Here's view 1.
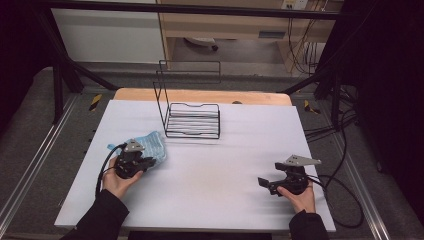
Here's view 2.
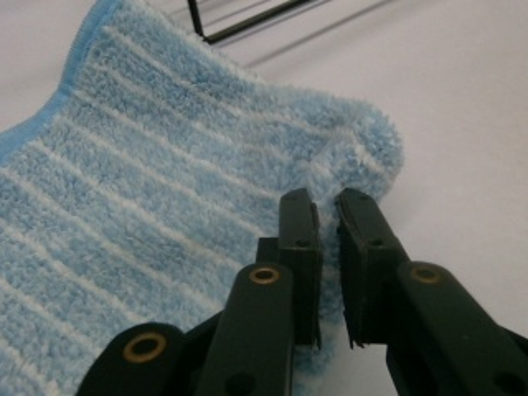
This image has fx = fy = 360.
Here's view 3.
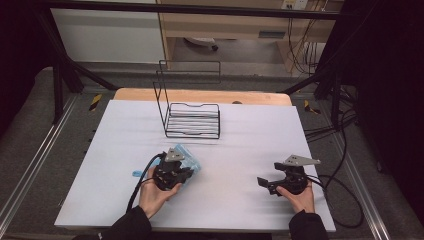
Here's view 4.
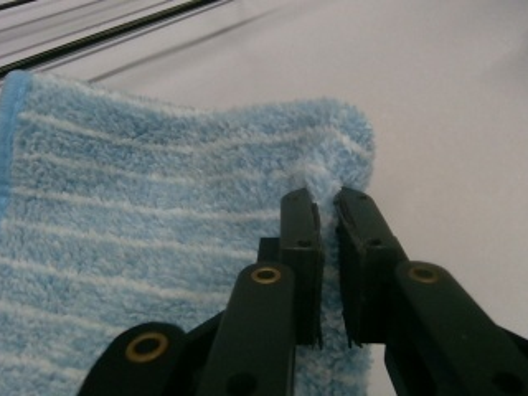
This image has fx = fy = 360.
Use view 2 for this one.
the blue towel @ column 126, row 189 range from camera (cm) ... 13.8
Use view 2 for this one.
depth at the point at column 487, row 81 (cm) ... 18.0
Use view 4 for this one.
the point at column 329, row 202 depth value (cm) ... 9.8
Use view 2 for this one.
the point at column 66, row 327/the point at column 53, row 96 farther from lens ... point at column 53, row 96
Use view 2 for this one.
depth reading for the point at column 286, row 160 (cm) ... 12.5
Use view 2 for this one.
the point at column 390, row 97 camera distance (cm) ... 17.5
